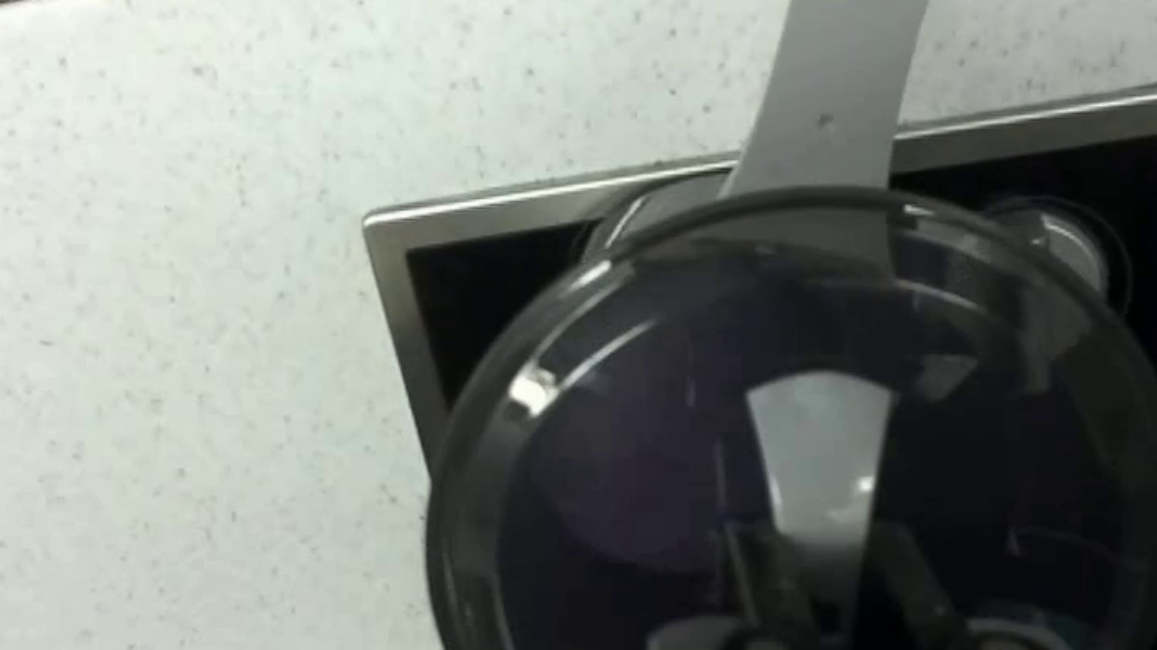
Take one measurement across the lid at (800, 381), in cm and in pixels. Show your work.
Actual size ~ 5.5 cm
Opposite edges: (794, 189), (807, 584)
Size in pixels = sqrt((807 - 794)**2 + (584 - 189)**2) = 395 px
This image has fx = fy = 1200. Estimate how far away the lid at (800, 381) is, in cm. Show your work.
Depth = focal length * actual size / size in pixels = 1200 * 5.5 / 395 = 16.7 cm
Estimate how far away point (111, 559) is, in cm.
38.1
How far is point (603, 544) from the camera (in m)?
0.182
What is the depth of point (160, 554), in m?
0.378
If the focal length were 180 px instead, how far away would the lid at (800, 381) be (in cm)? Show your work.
Depth = focal length * actual size / size in pixels = 180 * 5.5 / 395 = 2.5 cm
